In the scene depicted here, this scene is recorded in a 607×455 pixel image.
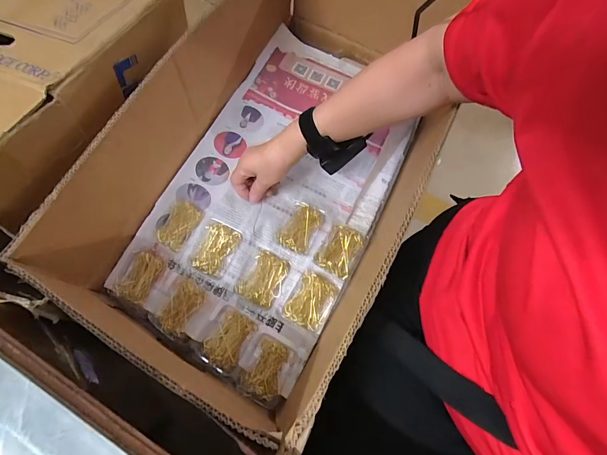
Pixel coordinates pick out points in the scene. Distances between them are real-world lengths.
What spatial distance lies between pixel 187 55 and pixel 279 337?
1.311ft

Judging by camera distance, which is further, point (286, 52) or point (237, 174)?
point (286, 52)

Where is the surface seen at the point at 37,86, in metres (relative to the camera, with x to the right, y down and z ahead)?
(-0.332, -0.175, 0.396)

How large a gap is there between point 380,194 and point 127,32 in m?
0.457

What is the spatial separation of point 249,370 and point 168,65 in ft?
1.351

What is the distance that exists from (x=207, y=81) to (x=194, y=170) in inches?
5.67

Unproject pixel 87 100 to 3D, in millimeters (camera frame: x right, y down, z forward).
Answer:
(-307, -181, 459)

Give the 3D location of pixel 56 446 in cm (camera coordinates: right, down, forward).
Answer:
(-15.9, 13.9, 22.5)

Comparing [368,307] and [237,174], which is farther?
[237,174]

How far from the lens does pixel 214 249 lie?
1.667 feet

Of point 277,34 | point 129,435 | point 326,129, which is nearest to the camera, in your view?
point 129,435

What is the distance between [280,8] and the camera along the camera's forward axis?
0.614 meters

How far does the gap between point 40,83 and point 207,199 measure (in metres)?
0.263

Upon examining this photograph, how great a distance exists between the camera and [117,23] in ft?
1.527

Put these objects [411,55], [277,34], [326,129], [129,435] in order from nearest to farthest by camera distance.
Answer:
[129,435], [411,55], [326,129], [277,34]

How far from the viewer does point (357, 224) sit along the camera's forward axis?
1.798ft

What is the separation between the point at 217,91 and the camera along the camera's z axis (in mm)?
566

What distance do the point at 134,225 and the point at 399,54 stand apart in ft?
1.383

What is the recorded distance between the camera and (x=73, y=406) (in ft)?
0.774

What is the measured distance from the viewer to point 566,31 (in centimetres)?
18.4

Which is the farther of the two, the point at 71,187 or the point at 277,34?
the point at 277,34

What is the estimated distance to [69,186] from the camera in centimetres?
34.9

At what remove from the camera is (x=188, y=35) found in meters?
0.407
